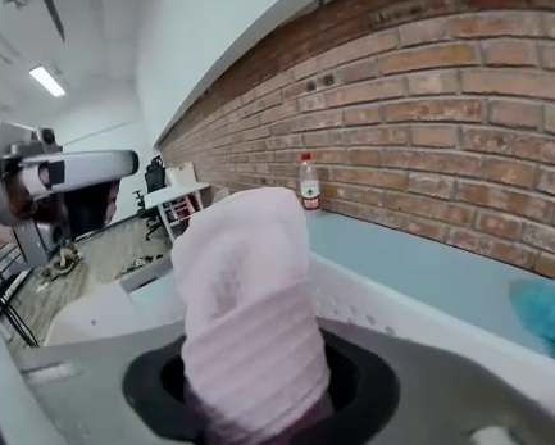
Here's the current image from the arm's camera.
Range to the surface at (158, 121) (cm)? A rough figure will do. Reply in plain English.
The range from the camera to the surface at (158, 121) is 198 centimeters.
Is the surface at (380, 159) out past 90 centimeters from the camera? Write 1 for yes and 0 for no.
0
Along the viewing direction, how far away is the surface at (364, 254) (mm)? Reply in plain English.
The surface at (364, 254) is at a depth of 494 millimeters.
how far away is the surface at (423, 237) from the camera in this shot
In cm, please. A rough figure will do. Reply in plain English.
From the lens, the surface at (423, 237) is about 48 centimeters away.
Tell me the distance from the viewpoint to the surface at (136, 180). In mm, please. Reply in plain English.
The surface at (136, 180) sits 3368 millimeters from the camera.
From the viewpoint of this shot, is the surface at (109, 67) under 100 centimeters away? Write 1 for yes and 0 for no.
0
